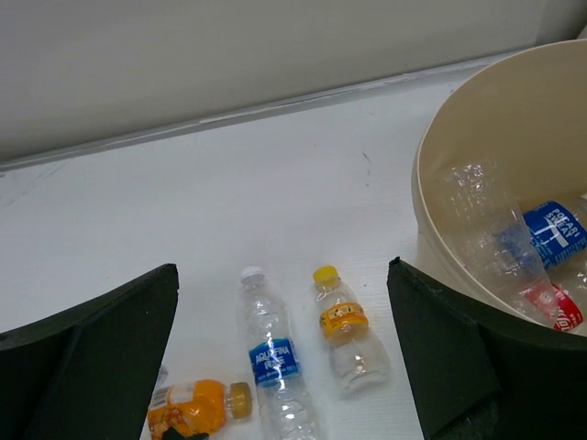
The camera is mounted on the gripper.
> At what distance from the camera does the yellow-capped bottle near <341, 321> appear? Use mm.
Looks like 419mm.
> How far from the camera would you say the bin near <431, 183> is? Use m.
0.304m, roughly.
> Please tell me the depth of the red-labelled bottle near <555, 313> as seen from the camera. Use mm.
Maybe 339mm.
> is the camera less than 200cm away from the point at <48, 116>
Yes.
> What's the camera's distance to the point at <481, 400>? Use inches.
Close to 2.9in.
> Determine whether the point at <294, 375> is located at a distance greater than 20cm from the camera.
Yes.
